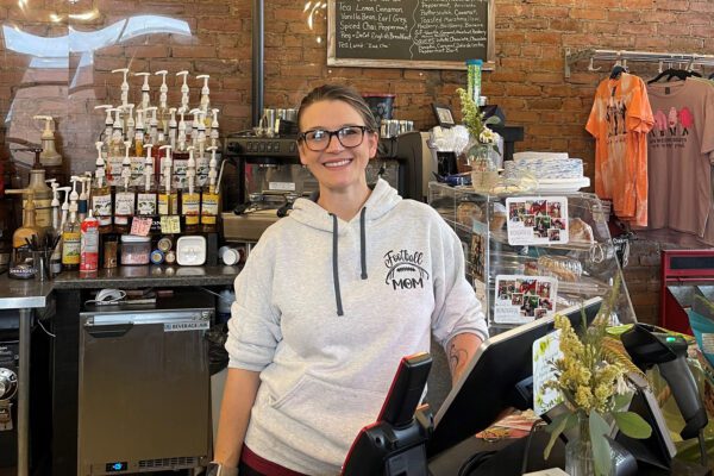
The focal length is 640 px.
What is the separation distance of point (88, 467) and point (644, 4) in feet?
13.3

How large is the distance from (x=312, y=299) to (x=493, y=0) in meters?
3.01

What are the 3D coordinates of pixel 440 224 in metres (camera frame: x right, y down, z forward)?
(0.20, -0.03, 1.55)

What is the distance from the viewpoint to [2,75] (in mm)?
3418

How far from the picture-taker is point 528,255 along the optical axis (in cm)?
200

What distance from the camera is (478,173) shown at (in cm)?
206

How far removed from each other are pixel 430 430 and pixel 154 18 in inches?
131

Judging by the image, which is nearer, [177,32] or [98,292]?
[98,292]

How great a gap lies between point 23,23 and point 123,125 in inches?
35.8

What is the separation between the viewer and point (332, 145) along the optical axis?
1.46 m

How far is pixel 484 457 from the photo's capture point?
110 centimetres

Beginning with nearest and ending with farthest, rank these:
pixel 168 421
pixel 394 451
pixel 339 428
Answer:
pixel 394 451, pixel 339 428, pixel 168 421

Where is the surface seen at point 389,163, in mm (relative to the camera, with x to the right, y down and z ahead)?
(156, -355, 3037)

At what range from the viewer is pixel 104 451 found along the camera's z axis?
8.95 ft

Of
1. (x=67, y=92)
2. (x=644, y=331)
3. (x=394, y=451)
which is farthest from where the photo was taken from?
(x=67, y=92)

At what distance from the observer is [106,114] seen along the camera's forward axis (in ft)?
11.3

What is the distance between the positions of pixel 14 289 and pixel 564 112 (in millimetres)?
3204

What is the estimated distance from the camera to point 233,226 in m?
2.95

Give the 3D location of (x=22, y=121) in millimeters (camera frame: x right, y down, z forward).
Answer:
(-1803, -624, 3428)

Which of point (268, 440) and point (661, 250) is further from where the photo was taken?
point (661, 250)

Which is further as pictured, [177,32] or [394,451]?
[177,32]

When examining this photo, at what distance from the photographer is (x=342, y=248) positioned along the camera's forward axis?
4.84 ft

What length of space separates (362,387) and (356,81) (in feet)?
8.85
